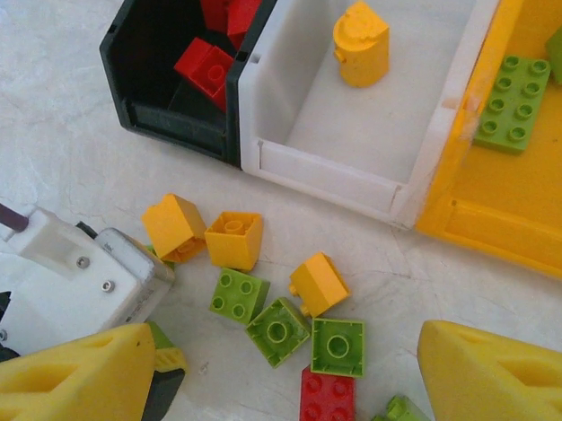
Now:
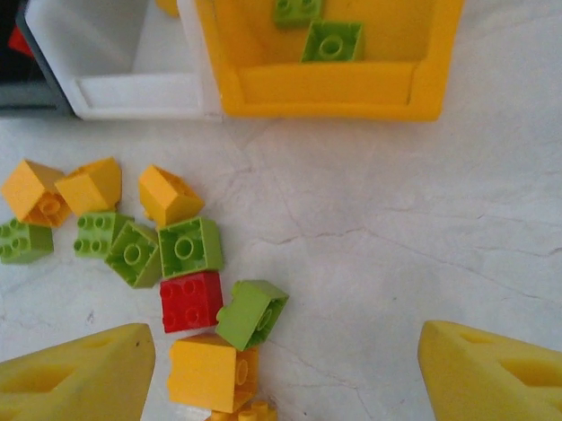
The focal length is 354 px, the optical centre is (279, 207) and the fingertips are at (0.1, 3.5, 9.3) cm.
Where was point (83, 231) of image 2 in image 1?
[224, 289]
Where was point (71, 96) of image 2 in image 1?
[246, 152]
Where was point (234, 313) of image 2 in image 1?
out of view
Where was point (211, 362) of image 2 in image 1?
out of view
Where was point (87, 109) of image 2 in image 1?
[257, 168]
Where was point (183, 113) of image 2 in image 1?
[364, 210]
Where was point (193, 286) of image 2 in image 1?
[342, 390]
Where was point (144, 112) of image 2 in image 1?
[317, 192]
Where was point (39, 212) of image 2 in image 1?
[175, 249]
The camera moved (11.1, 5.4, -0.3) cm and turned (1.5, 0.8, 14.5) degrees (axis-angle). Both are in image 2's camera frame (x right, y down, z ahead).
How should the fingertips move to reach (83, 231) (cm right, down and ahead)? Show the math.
Same point in image 1: (224, 289)
Lens distortion: small
Corrected for the turn = (224, 289) rotated by (-1.5, -0.8, -14.5) degrees = (242, 311)
Parallax in x = 242 − 83 = 159 px
Pixels from centre = 242 − 279 = -37 px
Depth = (focal length × move right − pixels from centre × move ahead) / parallax = (354 × 11.1 − (-37) × (-0.3)) / 159 = (3929.4 − 11.1) / 159 = 3918.3 / 159 = 24.6 cm
Right of the camera = (x − centre x) × depth / focal length = (83 − 279) × 24.6 / 354 = -13.6 cm
Down from the camera = (y − centre y) × depth / focal length = (231 − 207) × 24.6 / 354 = 1.7 cm
Offset = (right, down, depth) − fingertips = (-13.6, 1.7, 24.6) − (0.1, 3.5, 9.3) = (-13.7, -1.8, 15.3) cm
If I closed now, would that point be between the fingertips? no
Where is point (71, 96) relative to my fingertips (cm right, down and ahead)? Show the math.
Same point in image 1: (246, 152)
Lens distortion: small
Corrected for the turn = (246, 152) rotated by (-1.5, -0.8, -14.5) degrees = (230, 172)
Parallax in x = 230 − 71 = 159 px
Pixels from centre = 230 − 279 = -49 px
Depth = (focal length × move right − pixels from centre × move ahead) / parallax = (354 × 11.1 − (-49) × (-0.3)) / 159 = (3929.4 − 14.7) / 159 = 3914.7 / 159 = 24.6 cm
Right of the camera ≈ -14.6 cm
Down from the camera ≈ -7.9 cm
Offset = (right, down, depth) − fingertips = (-14.6, -7.9, 24.6) − (0.1, 3.5, 9.3) = (-14.7, -11.4, 15.3) cm
If I closed now, would that point be between the fingertips? no
